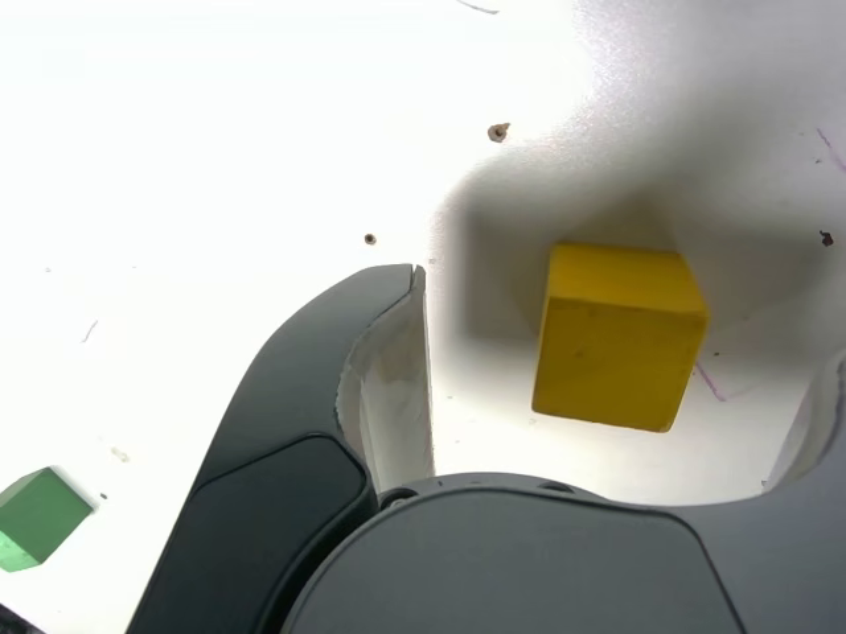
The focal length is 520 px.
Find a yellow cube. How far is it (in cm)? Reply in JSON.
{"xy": [617, 337], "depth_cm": 13.9}
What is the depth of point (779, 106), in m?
0.137
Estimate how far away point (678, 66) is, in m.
0.138
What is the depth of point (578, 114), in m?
0.150
